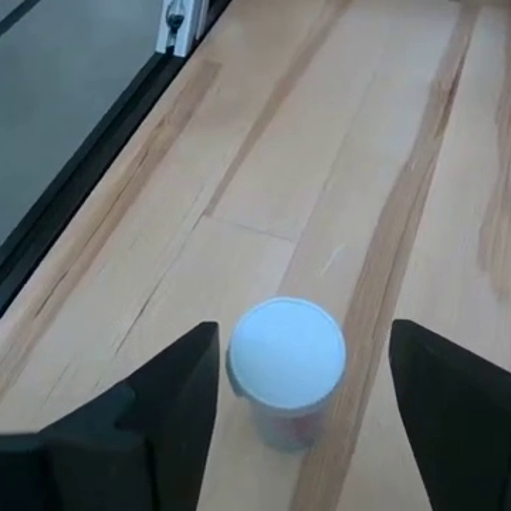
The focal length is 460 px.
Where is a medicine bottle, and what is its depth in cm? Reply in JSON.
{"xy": [284, 359], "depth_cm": 10.3}
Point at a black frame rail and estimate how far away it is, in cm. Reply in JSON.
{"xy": [37, 239], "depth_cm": 20.0}
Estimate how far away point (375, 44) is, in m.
0.259
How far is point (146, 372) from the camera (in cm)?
7.7
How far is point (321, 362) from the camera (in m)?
0.103
